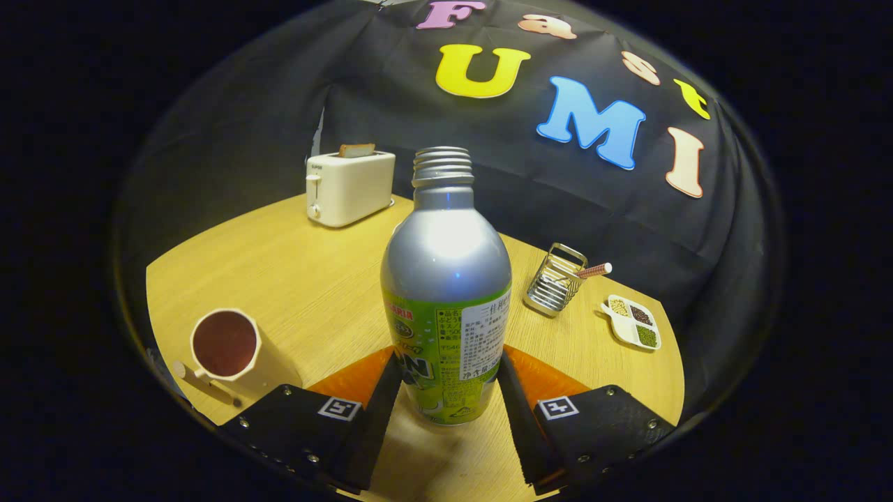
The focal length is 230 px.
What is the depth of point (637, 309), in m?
0.378
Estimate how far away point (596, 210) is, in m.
0.562
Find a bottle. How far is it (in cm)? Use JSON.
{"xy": [444, 263], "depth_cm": 8.0}
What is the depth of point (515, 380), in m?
0.097
